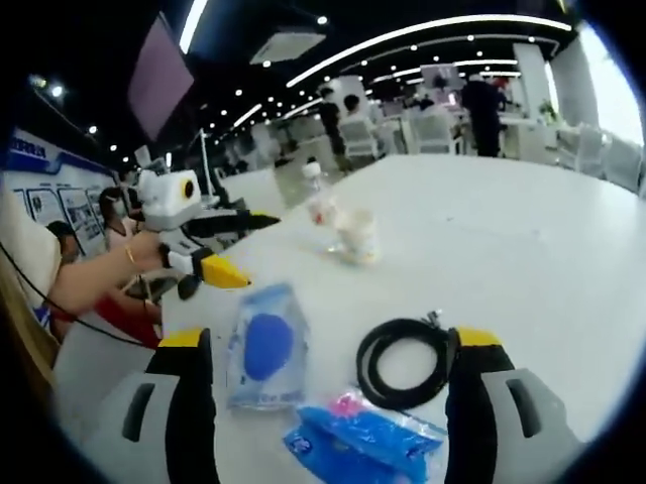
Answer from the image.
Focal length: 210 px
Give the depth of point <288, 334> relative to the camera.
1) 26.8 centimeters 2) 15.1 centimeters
1) 26.8 centimeters

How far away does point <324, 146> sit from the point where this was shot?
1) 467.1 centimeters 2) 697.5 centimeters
1) 467.1 centimeters

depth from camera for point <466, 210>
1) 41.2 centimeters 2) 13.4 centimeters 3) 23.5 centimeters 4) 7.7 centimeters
1) 41.2 centimeters

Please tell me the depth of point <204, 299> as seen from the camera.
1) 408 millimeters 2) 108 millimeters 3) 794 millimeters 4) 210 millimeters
1) 408 millimeters

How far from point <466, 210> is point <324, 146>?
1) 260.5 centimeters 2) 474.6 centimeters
2) 474.6 centimeters

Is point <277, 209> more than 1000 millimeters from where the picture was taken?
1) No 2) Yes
2) Yes

